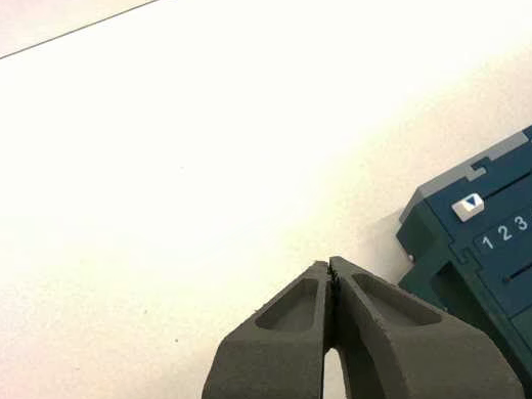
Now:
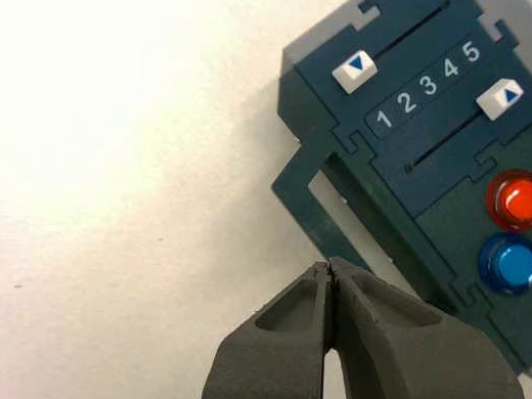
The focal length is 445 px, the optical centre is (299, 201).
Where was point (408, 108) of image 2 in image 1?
[506, 237]
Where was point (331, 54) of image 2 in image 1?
[451, 194]
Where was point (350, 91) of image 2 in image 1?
[464, 220]
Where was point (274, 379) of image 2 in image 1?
on the gripper
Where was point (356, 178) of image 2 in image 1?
[465, 282]
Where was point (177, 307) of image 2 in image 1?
hidden
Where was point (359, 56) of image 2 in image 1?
[473, 196]
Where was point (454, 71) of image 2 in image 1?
out of view
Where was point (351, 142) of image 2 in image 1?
[462, 255]
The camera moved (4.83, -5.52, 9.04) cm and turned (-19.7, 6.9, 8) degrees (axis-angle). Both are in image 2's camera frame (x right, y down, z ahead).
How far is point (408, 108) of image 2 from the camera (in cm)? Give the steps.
Same point in image 1: (506, 237)
Lens distortion: small
Corrected for the turn = (506, 237) rotated by (19.7, -6.9, -8) degrees = (443, 58)
Parallax in y = 58 - 108 = -50 px
Pixels from centre = 58 - 201 = -143 px
Depth = (focal length × move down - pixels from centre × move ahead) / parallax = (445 × (-5.52) - (-143) × 9.04) / (-50) = (-2456.4 - (-1292.72)) / (-50) = -1163.68 / (-50) = 23.3 cm
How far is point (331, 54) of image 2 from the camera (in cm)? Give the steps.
Same point in image 1: (451, 194)
Lens distortion: small
Corrected for the turn = (451, 194) rotated by (19.7, -6.9, -8) degrees = (388, 18)
Parallax in x = 388 - 331 = 57 px
Pixels from centre = 388 - 299 = 89 px
Depth = (focal length × move right - pixels from centre × move ahead) / parallax = (445 × 4.83 - 89 × 9.04) / 57 = (2149.35 - 804.56) / 57 = 1344.79 / 57 = 23.6 cm
